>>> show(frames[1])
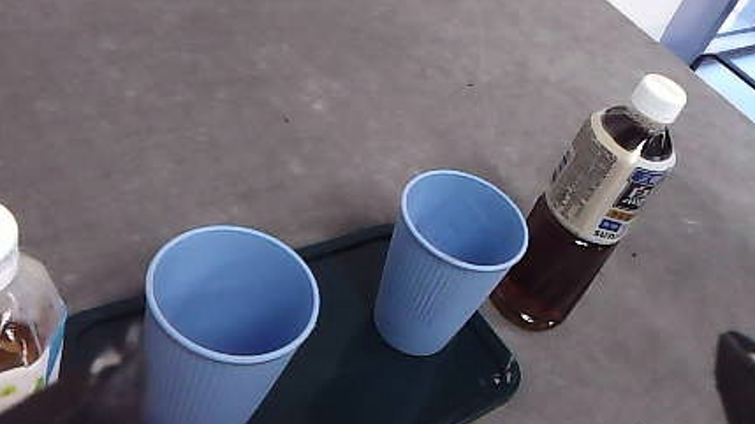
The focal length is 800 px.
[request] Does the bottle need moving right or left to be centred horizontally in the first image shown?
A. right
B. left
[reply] B
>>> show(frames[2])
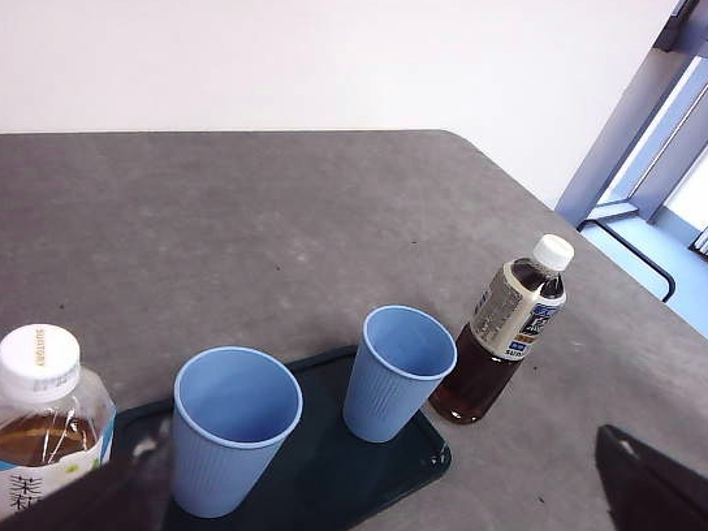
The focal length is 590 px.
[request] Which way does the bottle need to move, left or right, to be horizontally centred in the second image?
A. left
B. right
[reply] A
